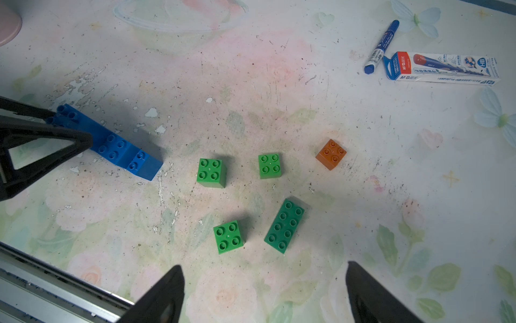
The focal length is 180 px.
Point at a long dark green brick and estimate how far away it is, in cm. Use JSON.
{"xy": [285, 225], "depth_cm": 25.1}
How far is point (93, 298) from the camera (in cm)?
24.6
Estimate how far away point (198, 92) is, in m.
0.33
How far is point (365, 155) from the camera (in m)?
0.30
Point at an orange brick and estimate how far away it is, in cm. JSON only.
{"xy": [331, 154], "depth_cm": 27.7}
